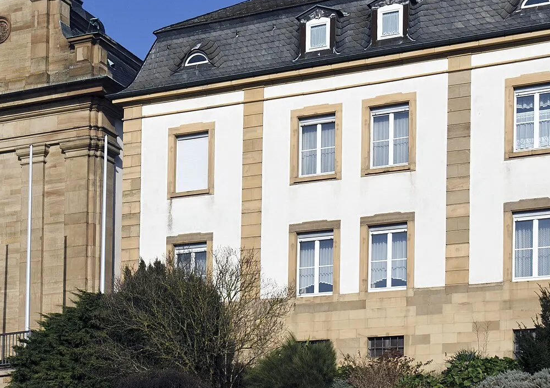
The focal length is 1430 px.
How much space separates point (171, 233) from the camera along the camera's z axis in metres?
35.1

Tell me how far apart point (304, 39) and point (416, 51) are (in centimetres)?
330

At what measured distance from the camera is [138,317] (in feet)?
102

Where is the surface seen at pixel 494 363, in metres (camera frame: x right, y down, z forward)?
(4.52, 3.48, 29.75)

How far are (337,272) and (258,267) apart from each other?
1.92 metres

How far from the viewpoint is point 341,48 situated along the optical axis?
34338 mm

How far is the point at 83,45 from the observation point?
4010cm

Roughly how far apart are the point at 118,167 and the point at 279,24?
7352 mm

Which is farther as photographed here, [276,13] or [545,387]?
[276,13]

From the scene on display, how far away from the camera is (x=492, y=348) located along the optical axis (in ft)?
101

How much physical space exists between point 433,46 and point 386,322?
636cm

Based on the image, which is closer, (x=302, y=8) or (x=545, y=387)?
(x=545, y=387)

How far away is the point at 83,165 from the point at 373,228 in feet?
33.2

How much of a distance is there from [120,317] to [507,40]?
10.5 m

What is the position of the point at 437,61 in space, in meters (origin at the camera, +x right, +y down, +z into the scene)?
(3.70, -3.03, 32.80)

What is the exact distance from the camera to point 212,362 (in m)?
31.2

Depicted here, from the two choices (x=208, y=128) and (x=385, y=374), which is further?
(x=208, y=128)

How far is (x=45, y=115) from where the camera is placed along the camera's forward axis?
132 ft

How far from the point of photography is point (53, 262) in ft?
128

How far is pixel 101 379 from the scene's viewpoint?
3154cm

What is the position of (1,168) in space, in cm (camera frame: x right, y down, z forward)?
(-785, -73, 4064)
